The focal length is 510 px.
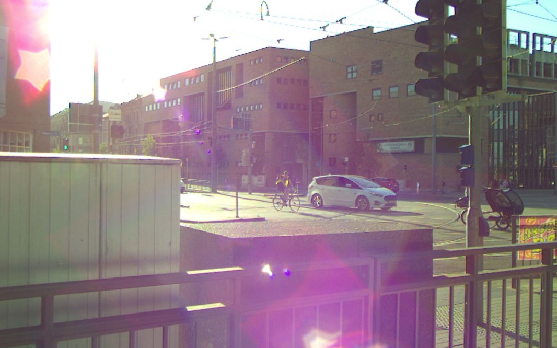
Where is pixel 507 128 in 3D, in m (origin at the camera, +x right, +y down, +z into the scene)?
(28.54, -5.58, 68.67)

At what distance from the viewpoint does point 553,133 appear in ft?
204

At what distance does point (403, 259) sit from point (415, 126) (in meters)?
58.9

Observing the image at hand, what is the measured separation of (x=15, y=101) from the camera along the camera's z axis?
2541 cm

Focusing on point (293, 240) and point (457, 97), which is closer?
point (457, 97)

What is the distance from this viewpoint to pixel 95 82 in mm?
31186

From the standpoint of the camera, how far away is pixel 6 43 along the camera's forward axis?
82.6ft

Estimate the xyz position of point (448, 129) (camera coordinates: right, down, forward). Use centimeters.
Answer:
(2033, -513, 6508)

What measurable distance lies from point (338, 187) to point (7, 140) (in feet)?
57.9

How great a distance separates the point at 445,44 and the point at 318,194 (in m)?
21.2

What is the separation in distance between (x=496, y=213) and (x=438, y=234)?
430 centimetres

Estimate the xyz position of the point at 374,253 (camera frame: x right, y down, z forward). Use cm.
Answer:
(187, 150, 1047)

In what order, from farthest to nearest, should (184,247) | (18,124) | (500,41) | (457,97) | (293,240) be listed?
(18,124), (293,240), (184,247), (457,97), (500,41)

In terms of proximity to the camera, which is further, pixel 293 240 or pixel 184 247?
pixel 293 240

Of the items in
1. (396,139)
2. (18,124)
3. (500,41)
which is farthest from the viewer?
(396,139)

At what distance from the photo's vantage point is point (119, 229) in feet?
43.5

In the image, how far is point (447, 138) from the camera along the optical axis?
7039cm

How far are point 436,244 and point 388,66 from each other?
60.0 meters

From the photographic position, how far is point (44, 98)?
26.2 metres

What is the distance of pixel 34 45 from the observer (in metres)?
26.0

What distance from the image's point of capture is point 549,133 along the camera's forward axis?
6268 cm

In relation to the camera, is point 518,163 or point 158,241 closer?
point 158,241

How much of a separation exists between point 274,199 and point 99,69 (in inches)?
612
